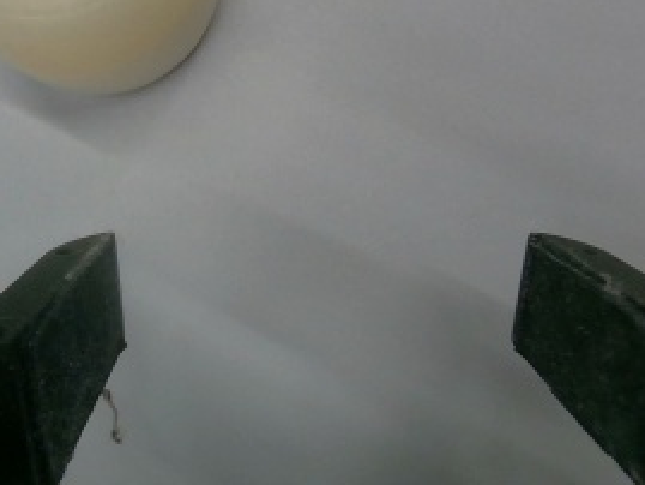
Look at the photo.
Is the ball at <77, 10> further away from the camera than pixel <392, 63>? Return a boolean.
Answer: False
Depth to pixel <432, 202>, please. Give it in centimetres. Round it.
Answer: 12 centimetres
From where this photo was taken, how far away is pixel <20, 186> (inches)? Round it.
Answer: 5 inches
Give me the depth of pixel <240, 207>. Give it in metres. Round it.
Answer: 0.13 metres
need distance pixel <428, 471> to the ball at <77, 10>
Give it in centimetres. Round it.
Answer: 12 centimetres
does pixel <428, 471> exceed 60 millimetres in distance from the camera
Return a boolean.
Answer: True
